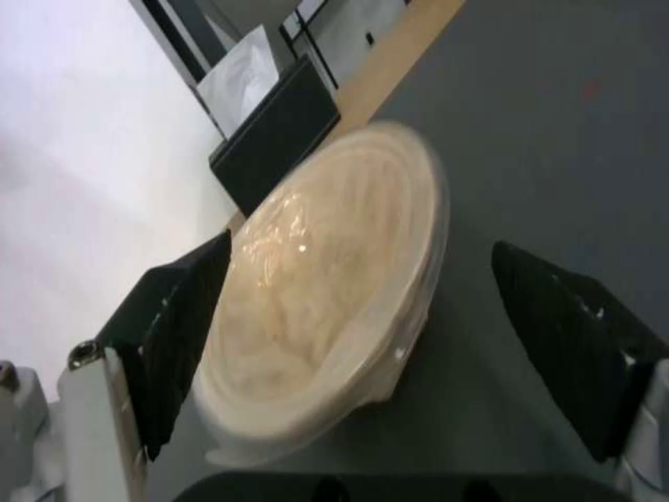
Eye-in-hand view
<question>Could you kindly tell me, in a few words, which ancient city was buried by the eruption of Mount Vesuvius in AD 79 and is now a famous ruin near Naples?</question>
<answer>Pompeii</answer>
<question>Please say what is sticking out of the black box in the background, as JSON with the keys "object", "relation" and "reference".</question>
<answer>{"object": "white tissue", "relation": "in", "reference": "black box"}</answer>
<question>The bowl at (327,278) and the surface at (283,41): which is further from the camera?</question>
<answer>surface at (283,41)</answer>
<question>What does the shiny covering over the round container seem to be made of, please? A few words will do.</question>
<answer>Clear plastic film</answer>
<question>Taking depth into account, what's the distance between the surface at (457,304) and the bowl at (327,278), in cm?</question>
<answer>8.5</answer>
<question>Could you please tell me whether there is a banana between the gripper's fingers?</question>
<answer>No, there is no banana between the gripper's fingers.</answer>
